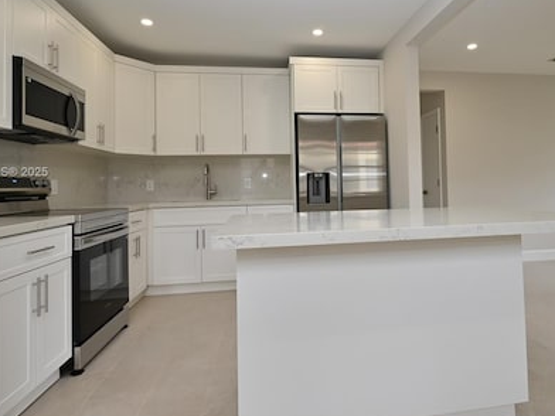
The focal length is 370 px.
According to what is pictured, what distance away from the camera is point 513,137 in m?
4.58

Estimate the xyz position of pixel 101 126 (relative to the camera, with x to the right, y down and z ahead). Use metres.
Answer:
(-1.50, -0.73, 3.38)

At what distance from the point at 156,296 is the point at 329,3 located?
10.3ft

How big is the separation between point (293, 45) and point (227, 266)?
7.67ft

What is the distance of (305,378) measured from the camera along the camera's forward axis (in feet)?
5.04

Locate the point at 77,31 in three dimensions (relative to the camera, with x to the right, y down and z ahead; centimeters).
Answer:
(-149, -135, 289)

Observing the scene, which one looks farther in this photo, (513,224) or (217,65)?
(217,65)

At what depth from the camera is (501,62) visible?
4.15m

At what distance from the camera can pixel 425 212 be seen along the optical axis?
1743 millimetres

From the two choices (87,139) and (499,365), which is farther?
(87,139)

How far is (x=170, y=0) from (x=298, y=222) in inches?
89.1

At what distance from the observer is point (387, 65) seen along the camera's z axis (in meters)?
3.56

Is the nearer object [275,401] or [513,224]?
[513,224]

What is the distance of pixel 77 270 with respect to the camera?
238 cm

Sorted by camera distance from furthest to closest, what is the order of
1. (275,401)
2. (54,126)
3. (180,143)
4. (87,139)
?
(180,143)
(87,139)
(54,126)
(275,401)

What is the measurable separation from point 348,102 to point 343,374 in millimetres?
2793

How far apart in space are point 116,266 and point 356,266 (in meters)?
2.05

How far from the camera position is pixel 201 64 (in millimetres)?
4244

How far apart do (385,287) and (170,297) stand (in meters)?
2.79

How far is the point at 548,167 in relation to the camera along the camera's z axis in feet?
15.2

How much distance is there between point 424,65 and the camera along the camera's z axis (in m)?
4.35

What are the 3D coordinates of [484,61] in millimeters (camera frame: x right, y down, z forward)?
(2544, -1794, 4117)

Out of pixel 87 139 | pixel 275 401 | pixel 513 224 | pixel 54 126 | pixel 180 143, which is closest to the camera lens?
pixel 513 224
